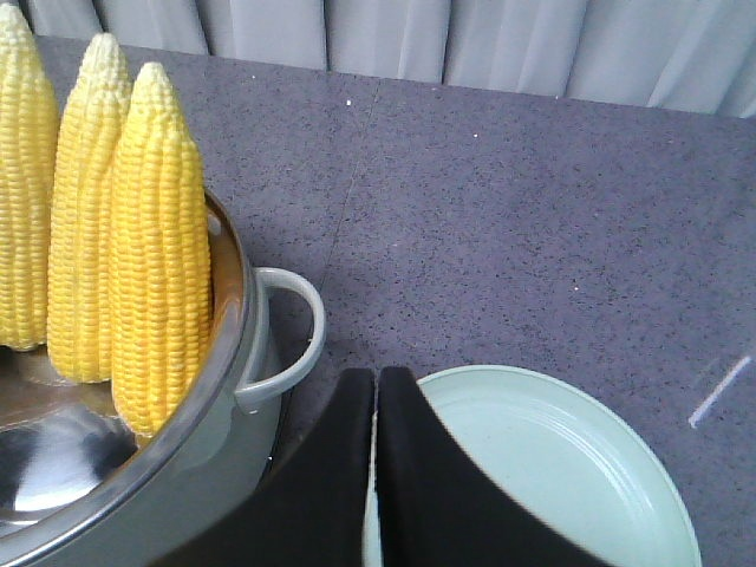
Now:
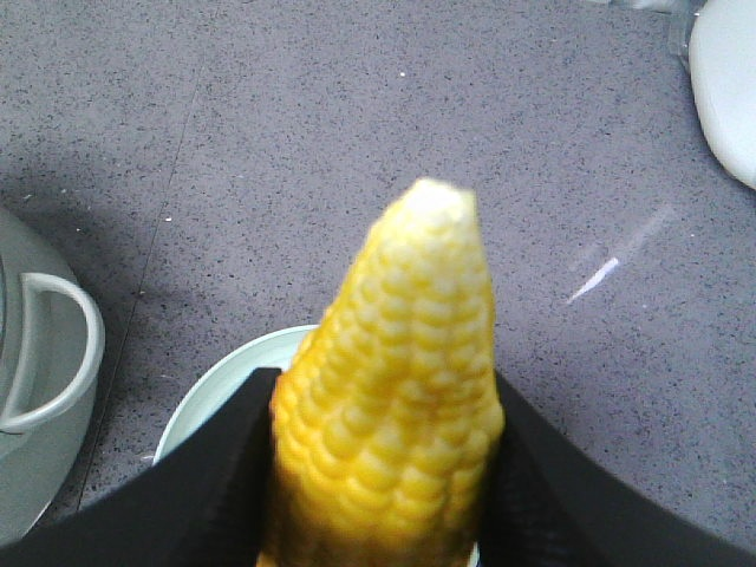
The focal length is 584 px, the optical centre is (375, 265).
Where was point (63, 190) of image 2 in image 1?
hidden
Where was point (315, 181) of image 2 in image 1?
[464, 250]
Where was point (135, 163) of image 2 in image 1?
[302, 233]
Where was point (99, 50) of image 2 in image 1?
[271, 149]
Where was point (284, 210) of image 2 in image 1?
[437, 273]
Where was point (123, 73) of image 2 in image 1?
[291, 166]
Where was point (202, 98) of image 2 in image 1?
[358, 185]
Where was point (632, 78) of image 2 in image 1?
[753, 170]
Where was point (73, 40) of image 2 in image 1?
[250, 143]
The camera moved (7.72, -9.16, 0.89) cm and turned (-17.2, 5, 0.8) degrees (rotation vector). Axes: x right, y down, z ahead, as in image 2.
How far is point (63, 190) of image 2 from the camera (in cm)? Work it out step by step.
Same point in image 1: hidden, so can't triangulate
Estimated depth ~ 43.3 cm
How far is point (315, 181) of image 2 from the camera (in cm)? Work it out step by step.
Same point in image 1: (464, 250)
Lens distortion: small
Without the rotation = (464, 250) rotated by (17.2, -5, -0.8) degrees = (414, 68)
Parallax in y = 68 - 181 = -113 px
Pixels from centre = 68 - 265 = -197 px
Depth = (focal length * move down - pixels from centre * move ahead) / parallax = (584 * (-9.16) - (-197) * 0.89) / (-113) = (-5349.44 - (-175.33)) / (-113) = -5174.11 / (-113) = 45.8 cm
